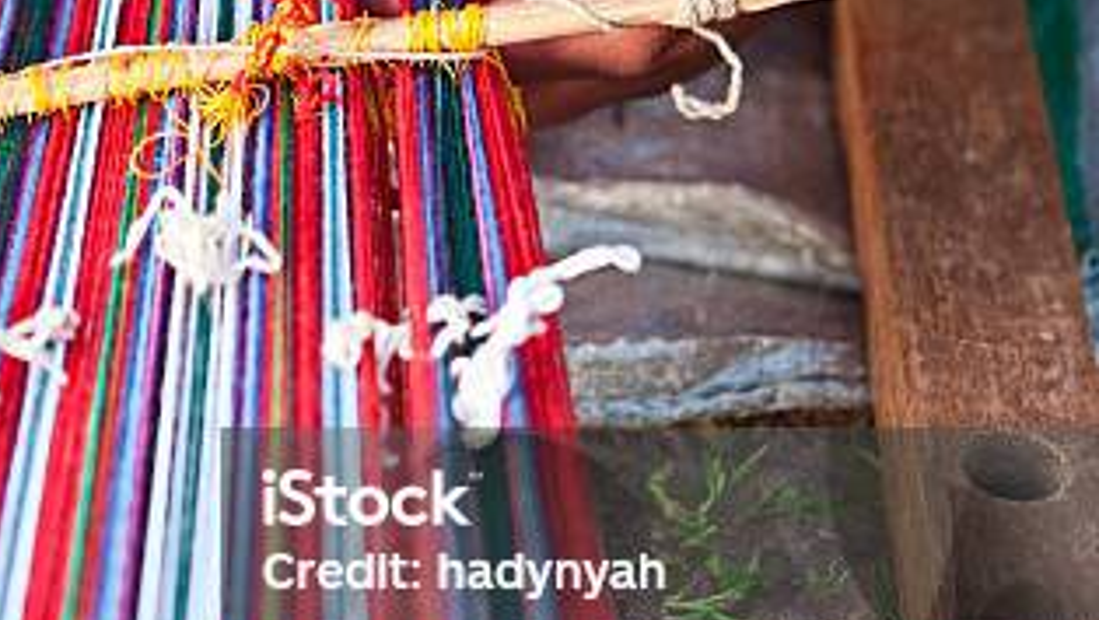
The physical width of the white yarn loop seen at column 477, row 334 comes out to 3.0 centimetres.
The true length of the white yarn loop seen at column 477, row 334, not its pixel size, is 7.0 centimetres.
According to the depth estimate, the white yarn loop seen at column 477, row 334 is 78.9 centimetres from the camera.
